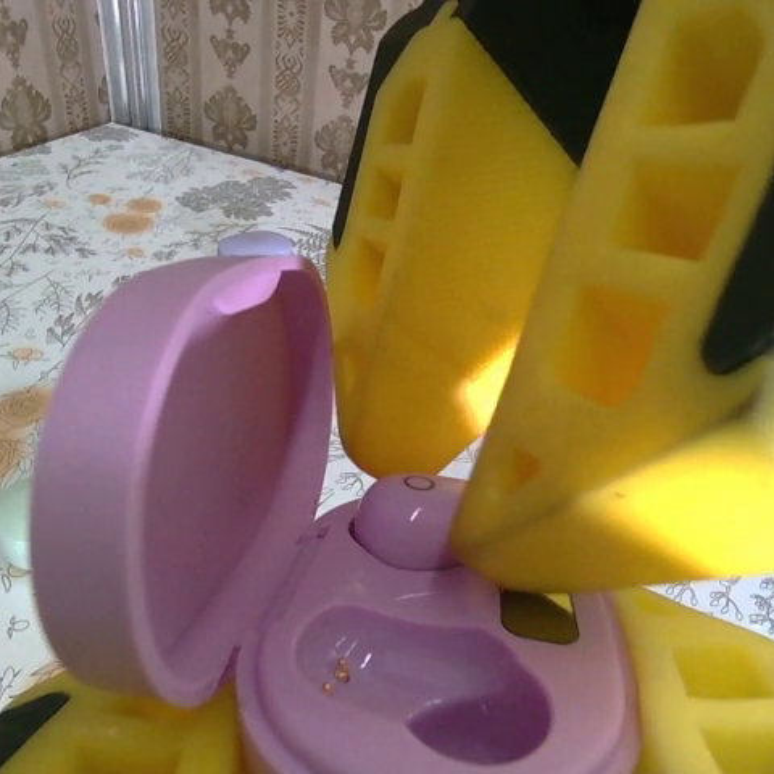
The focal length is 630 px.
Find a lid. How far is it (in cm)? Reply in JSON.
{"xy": [137, 420], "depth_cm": 4.3}
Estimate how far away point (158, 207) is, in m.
0.562
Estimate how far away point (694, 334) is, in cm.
4.2
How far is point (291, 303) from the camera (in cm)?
8.1
